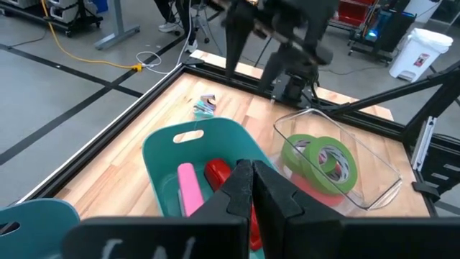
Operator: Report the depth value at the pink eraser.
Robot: 36.9 centimetres
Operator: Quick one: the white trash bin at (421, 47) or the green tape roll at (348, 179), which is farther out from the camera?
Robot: the white trash bin
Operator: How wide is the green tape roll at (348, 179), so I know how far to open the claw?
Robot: 12.0 centimetres
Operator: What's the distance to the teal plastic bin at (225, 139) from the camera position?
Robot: 46.9 centimetres
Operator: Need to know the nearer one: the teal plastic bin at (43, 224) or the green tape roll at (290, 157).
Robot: the teal plastic bin
